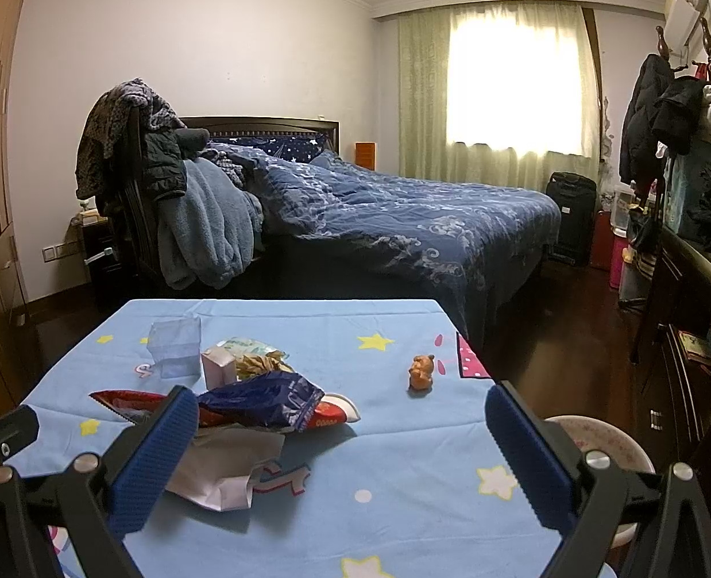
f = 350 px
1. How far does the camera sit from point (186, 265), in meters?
0.85 meters.
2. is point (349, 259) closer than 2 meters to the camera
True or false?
True.
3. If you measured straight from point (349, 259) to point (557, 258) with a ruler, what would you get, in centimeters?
240 centimeters.
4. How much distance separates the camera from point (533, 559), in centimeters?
17 centimeters.
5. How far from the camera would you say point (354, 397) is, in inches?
14 inches.
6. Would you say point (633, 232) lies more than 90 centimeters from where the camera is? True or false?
True.
